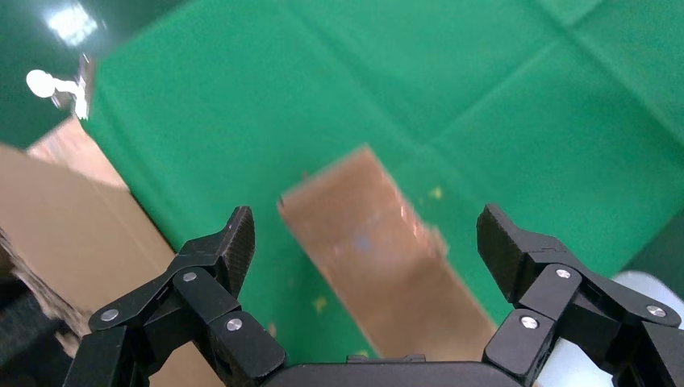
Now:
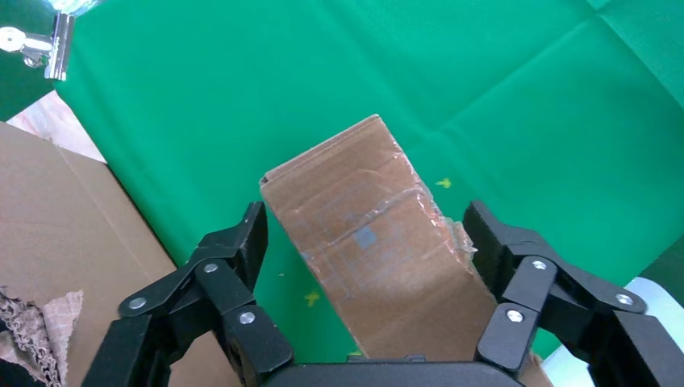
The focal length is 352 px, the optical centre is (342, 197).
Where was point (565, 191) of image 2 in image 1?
[549, 194]
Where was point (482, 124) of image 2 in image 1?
[468, 137]
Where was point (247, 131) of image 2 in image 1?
[253, 155]
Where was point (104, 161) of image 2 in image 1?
[126, 188]
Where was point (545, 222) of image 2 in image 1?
[532, 225]
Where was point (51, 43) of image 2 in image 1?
[76, 84]
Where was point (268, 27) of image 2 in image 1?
[268, 60]
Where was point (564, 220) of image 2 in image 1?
[549, 222]
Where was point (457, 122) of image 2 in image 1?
[445, 136]
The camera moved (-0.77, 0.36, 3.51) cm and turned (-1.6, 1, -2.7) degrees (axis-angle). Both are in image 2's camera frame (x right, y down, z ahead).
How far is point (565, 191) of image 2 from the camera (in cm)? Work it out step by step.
In image 1: (549, 194)
Lens distortion: small
Without the rotation = (549, 194) rotated by (1.6, -1, 2.7) degrees = (541, 194)
Shift in x = 541 - 565 = -24 px
Pixels from centre = 541 - 342 = 199 px
Depth = (focal length * move right - pixels from centre * move ahead) / shift = (352 * (-0.77) - 199 * 3.51) / (-24) = (-271.04 - 698.49) / (-24) = -969.53 / (-24) = 40.4 cm
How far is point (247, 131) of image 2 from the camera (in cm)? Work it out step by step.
In image 1: (253, 155)
Lens distortion: small
Without the rotation = (253, 155) rotated by (1.6, -1, 2.7) degrees = (248, 140)
Shift in y = 140 - 131 = 9 px, too small to triangulate
Depth by eye ~ 36.2 cm
